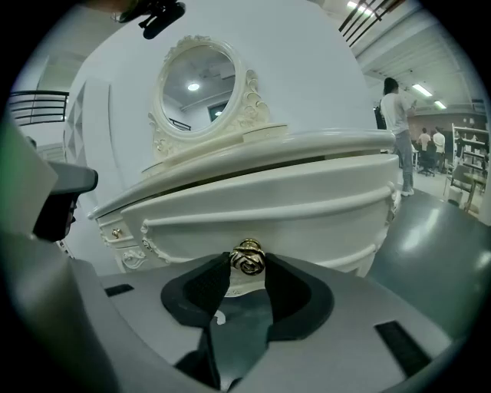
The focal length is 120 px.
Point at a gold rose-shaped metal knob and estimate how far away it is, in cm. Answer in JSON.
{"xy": [249, 264], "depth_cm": 7.2}
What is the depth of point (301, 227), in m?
0.070
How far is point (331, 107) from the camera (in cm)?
41.9
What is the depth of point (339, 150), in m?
0.112
